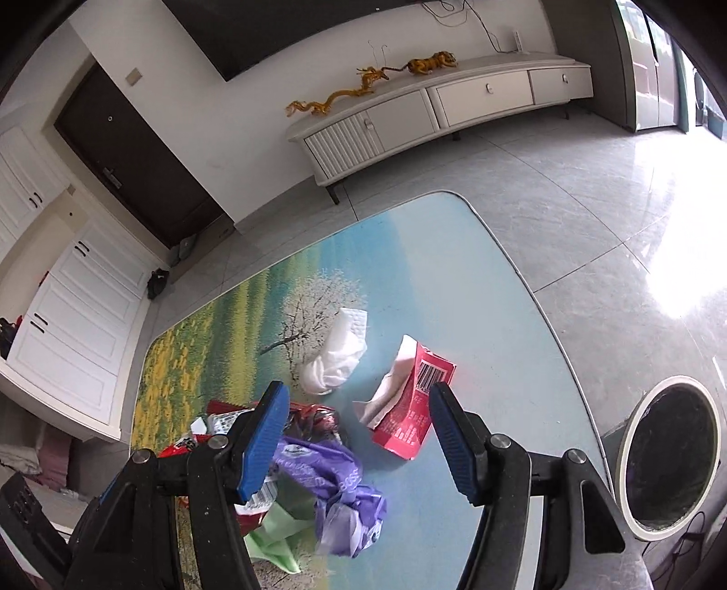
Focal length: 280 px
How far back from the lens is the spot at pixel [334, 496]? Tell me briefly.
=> The distance between the lens and the spot at pixel [334, 496] is 13.4 cm.
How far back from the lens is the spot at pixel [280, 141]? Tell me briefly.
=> The distance between the lens and the spot at pixel [280, 141] is 120.4 cm.
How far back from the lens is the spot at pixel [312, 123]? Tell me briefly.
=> The distance between the lens and the spot at pixel [312, 123] is 99.2 cm.
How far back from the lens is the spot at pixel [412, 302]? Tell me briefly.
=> The distance between the lens and the spot at pixel [412, 302] is 23.4 cm.
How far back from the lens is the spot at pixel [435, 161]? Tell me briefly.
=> The distance between the lens and the spot at pixel [435, 161] is 116.2 cm.
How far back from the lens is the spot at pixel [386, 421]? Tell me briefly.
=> The distance between the lens and the spot at pixel [386, 421] is 16.5 cm.
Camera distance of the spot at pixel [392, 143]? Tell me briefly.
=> The distance from the camera to the spot at pixel [392, 143] is 108.8 cm.
